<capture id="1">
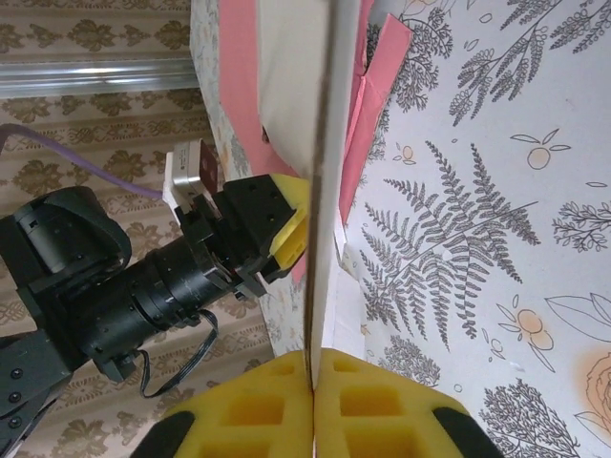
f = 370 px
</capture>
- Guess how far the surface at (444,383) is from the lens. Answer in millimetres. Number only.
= 211
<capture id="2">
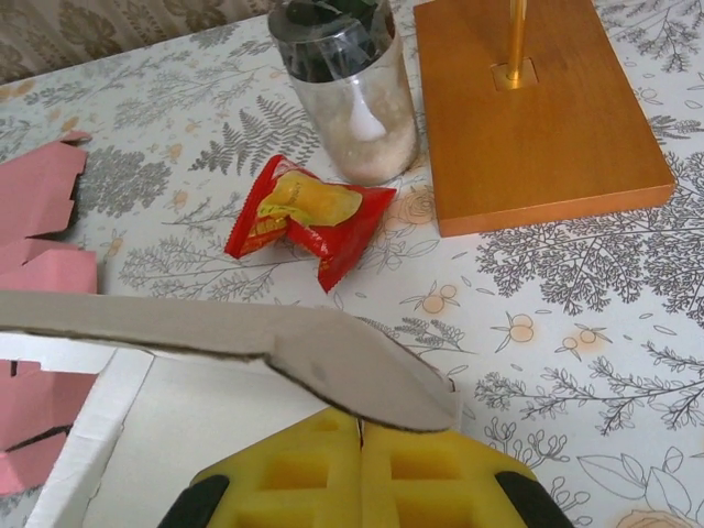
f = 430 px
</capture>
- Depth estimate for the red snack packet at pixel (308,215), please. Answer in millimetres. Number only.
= 243
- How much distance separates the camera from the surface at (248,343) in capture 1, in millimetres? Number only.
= 642
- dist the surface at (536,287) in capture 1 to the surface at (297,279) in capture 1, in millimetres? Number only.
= 269
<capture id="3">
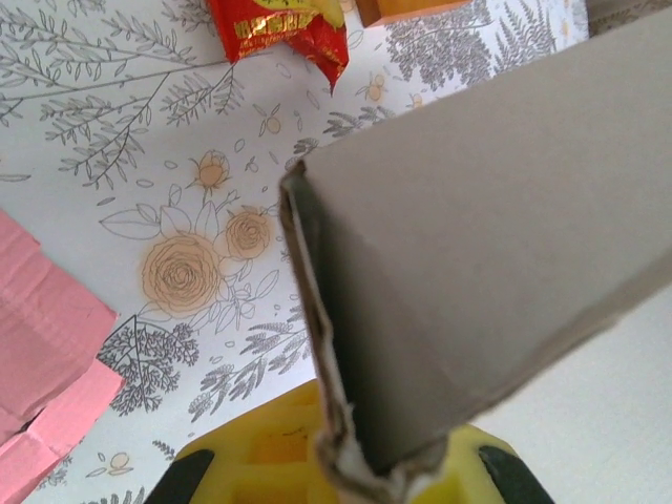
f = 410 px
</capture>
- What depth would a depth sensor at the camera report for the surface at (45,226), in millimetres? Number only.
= 169
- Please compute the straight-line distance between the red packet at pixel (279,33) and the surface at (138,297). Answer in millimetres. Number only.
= 145
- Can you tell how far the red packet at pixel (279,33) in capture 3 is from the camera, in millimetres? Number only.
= 199
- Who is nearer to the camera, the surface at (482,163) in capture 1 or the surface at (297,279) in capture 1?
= surface at (482,163) in capture 1
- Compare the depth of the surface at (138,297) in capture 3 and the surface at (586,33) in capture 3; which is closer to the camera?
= surface at (138,297) in capture 3
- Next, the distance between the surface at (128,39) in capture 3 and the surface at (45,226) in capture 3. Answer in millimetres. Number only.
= 92
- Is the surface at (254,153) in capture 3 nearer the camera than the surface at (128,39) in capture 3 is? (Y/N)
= N
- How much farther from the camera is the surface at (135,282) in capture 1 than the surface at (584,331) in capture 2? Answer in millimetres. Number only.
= 50
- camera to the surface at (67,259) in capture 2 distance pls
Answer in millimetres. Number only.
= 304
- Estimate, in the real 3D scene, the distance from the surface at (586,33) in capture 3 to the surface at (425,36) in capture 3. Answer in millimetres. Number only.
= 351
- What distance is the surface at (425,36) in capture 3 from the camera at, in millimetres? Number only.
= 321
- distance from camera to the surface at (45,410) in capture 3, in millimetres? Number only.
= 161
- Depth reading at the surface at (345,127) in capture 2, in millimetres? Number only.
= 246
